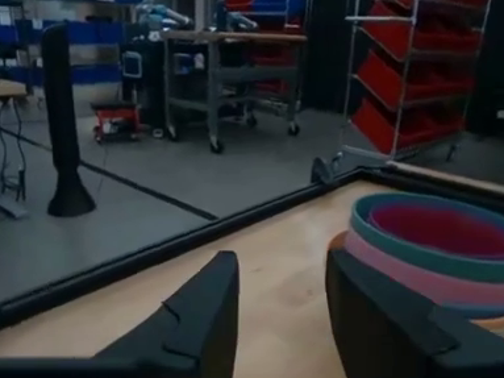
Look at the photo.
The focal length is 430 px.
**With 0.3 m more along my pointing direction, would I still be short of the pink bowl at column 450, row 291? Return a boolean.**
false

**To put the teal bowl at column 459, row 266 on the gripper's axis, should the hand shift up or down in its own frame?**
down

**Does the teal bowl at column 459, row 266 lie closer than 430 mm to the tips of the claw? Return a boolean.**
true

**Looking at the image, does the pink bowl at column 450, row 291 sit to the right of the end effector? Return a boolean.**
true

